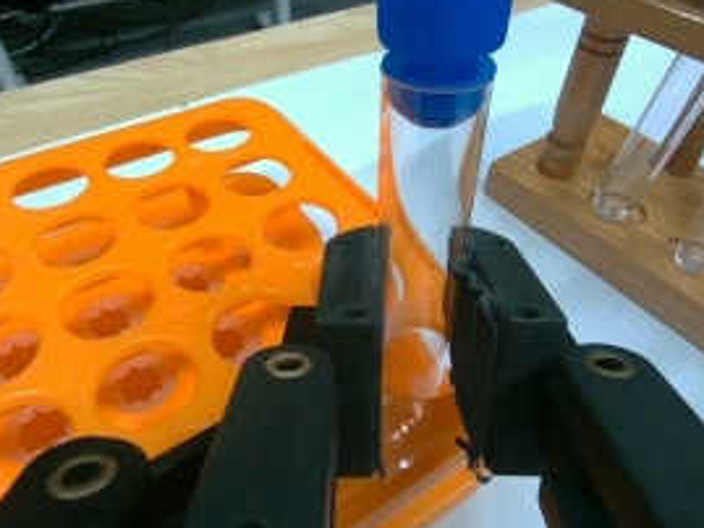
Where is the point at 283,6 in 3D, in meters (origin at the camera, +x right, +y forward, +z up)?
(-0.196, 1.635, 0.744)

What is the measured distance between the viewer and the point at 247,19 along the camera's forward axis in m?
1.820

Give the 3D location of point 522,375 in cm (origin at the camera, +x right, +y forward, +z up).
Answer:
(2.2, 7.5, -1.5)

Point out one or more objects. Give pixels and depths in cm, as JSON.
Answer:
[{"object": "upright tube", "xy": [433, 181], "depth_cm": 6.8}]

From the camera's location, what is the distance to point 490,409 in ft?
0.255

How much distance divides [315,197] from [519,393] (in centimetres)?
7.9

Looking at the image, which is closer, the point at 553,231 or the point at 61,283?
the point at 61,283

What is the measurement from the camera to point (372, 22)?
0.380 meters

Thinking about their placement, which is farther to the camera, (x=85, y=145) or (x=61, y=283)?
(x=85, y=145)

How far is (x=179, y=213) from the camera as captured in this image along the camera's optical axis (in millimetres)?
141

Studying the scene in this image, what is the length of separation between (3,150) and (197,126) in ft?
0.523

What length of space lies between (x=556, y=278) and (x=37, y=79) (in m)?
1.675

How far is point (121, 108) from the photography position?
296 mm

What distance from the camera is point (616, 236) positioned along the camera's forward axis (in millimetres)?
185

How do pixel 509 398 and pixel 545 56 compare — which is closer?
pixel 509 398

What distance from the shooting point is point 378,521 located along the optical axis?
0.088m

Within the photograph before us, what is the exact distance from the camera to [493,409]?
7.7 cm

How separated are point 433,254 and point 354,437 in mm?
28
